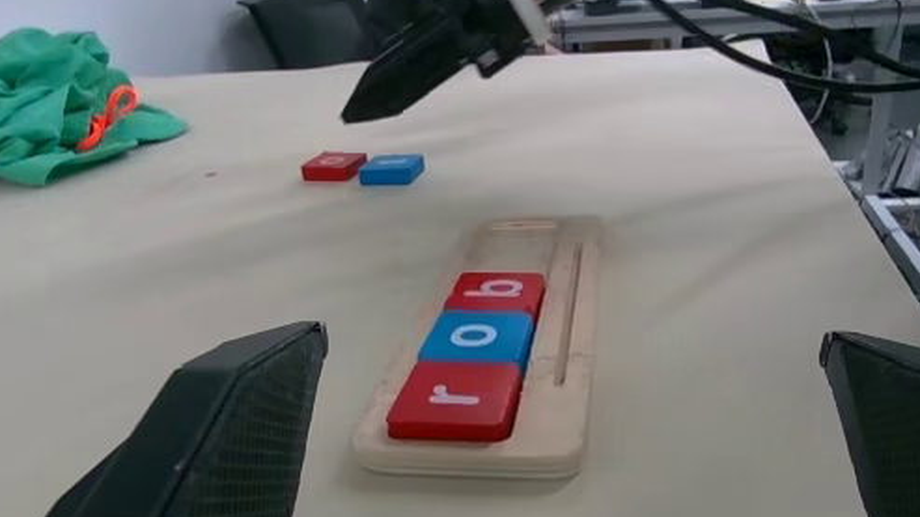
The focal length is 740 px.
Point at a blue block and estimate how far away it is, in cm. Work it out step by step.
Location: (495, 338)
Opposite edges: (431, 334), (530, 341)
Span in the image = √((530 − 431)² + (341 − 334)²) = 99 px
Actual span ≈ 3.0 cm
Depth = focal length × actual span ÷ span in the image = 740 × 3.0 ÷ 99 = 22.4 cm
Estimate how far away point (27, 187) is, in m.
0.46
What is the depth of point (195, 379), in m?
0.07
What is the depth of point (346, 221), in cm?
34.5
